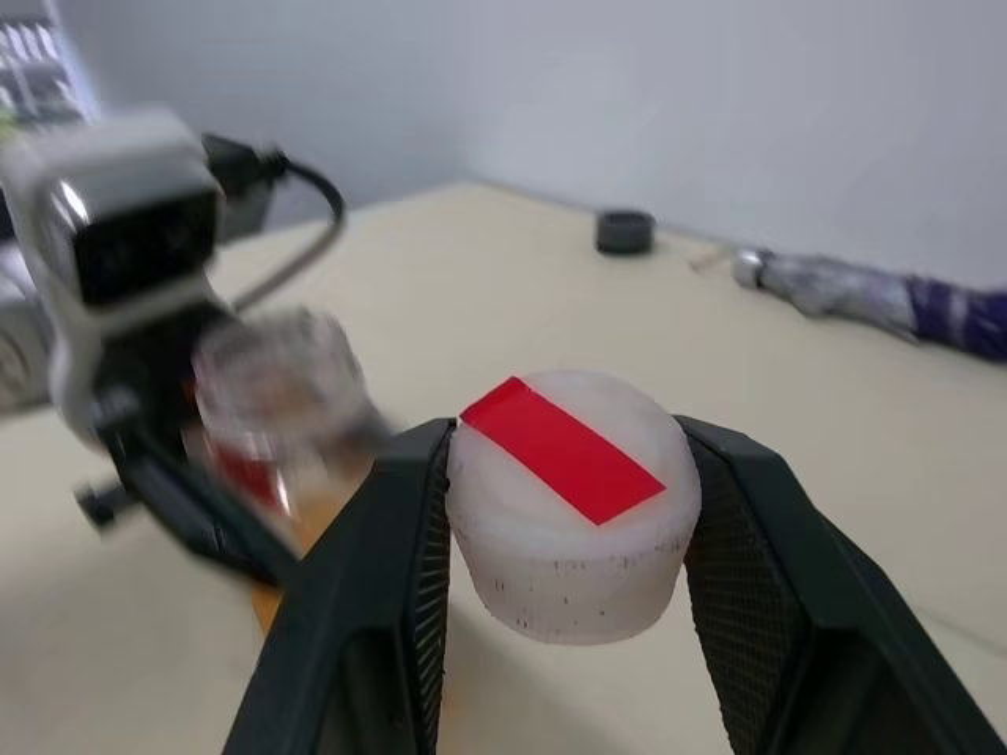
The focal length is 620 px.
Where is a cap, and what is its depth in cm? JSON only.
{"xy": [571, 499], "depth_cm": 8.0}
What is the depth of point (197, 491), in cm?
16.7
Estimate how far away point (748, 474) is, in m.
0.076
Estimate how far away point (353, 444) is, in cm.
16.1
